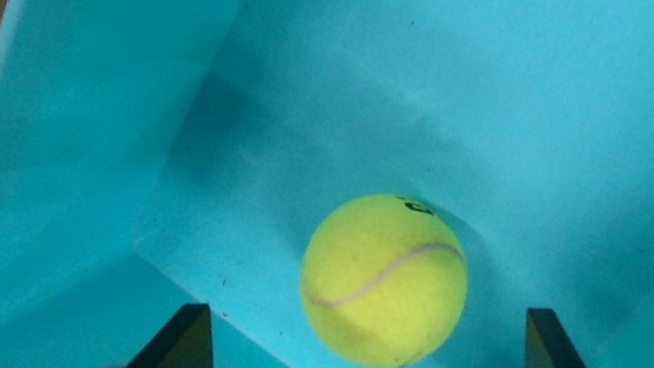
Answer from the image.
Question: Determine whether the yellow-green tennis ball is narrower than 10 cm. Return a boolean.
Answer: true

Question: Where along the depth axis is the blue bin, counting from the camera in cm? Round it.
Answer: 20 cm

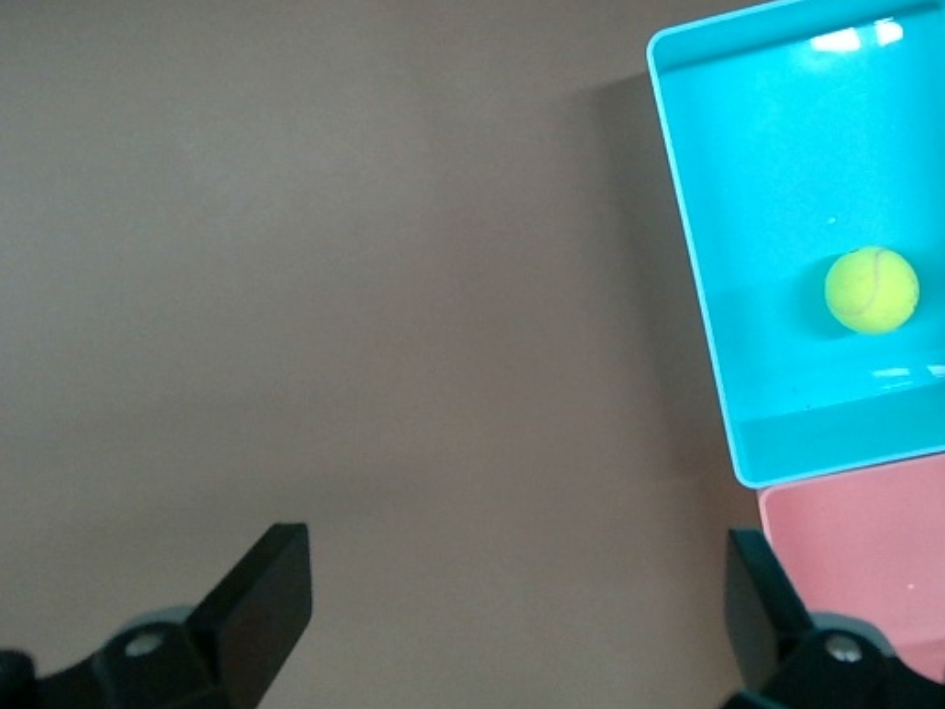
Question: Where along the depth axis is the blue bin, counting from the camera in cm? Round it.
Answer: 55 cm

